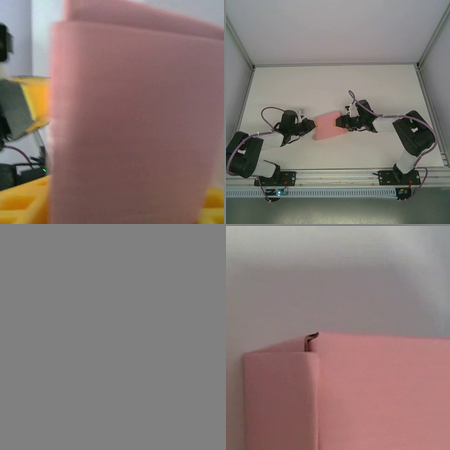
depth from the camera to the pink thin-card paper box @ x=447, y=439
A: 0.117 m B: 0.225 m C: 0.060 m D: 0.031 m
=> A
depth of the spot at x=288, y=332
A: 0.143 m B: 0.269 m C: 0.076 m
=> A
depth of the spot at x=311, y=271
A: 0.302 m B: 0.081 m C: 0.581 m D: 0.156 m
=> D
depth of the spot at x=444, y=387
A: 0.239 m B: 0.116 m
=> B
